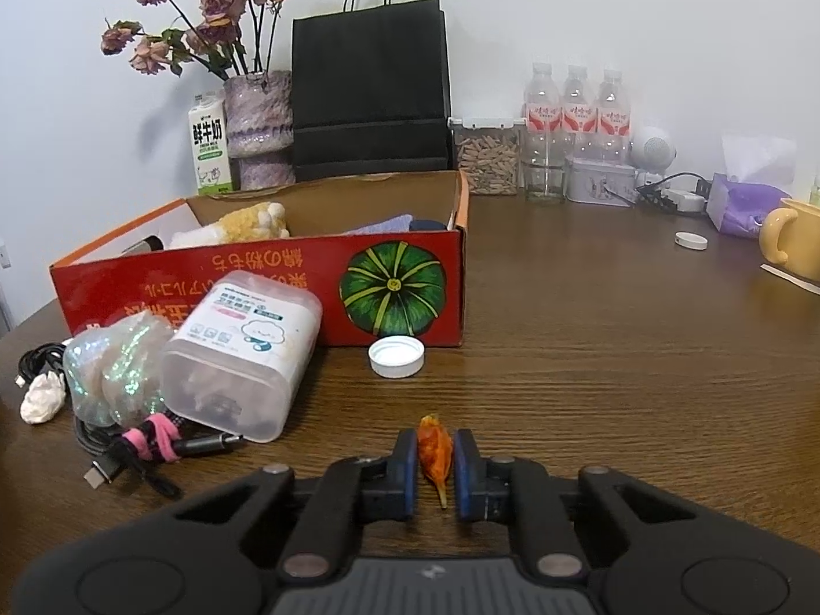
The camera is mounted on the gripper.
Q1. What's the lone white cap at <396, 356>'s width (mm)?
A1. 30mm.

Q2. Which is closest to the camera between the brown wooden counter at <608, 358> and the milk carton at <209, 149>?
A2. The brown wooden counter.

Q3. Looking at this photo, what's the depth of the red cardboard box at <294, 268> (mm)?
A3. 231mm.

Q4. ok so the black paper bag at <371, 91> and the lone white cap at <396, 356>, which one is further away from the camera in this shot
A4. The black paper bag.

